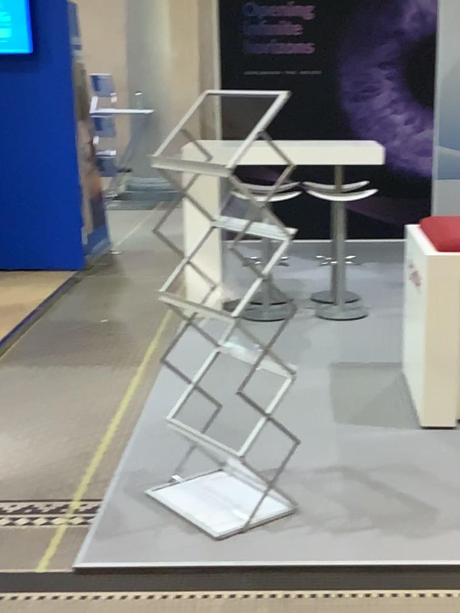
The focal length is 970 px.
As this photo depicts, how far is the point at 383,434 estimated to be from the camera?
13.1 ft

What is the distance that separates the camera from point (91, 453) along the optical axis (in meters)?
3.93

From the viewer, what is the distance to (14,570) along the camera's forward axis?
3029 mm

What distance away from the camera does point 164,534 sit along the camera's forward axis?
127 inches

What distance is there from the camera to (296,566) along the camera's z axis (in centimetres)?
298

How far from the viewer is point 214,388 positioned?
146 inches

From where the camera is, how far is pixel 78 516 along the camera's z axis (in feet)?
11.1
